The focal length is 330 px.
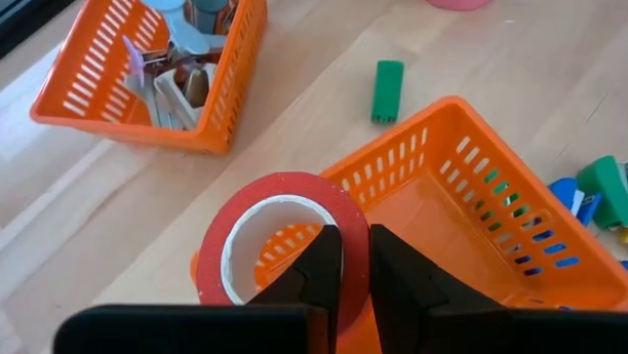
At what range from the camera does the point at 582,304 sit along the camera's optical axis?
0.447 feet

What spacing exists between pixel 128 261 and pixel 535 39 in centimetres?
30.9

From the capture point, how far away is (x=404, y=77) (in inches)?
9.06

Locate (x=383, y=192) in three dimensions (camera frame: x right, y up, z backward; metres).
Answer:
(0.041, -0.009, -0.196)

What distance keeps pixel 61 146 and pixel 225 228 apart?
215 millimetres

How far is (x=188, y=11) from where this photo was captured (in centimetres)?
23.0

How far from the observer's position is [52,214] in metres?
0.231

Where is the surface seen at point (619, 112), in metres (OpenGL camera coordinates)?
(0.189, 0.040, -0.200)

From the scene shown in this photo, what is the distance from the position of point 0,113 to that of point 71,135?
0.074 metres

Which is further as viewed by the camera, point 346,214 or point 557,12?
point 557,12

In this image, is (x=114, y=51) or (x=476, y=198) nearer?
(x=476, y=198)

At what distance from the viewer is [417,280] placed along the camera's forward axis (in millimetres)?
67

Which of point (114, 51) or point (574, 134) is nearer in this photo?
point (574, 134)

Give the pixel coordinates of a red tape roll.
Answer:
(278, 240)

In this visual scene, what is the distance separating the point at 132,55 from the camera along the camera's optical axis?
0.708ft

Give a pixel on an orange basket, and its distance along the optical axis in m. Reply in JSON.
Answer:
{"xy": [472, 220], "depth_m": 0.189}

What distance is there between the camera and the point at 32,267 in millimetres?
219

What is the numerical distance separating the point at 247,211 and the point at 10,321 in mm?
209

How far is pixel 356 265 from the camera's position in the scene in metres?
0.097
